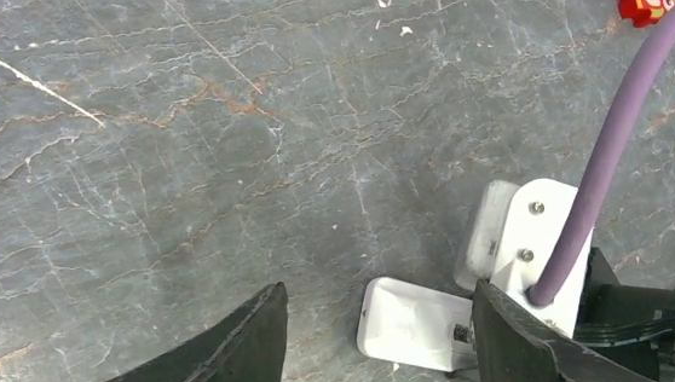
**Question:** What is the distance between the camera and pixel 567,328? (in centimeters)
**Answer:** Approximately 18.1 cm.

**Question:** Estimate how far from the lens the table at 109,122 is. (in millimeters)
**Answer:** Somewhere near 291 mm.

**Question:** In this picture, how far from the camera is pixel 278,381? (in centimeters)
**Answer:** That's 13.0 cm.

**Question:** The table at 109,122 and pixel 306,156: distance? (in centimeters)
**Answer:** Approximately 10.9 cm.

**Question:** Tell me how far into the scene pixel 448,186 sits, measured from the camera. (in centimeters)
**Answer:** Close to 36.6 cm.

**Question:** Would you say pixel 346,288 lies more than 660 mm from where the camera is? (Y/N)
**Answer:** N

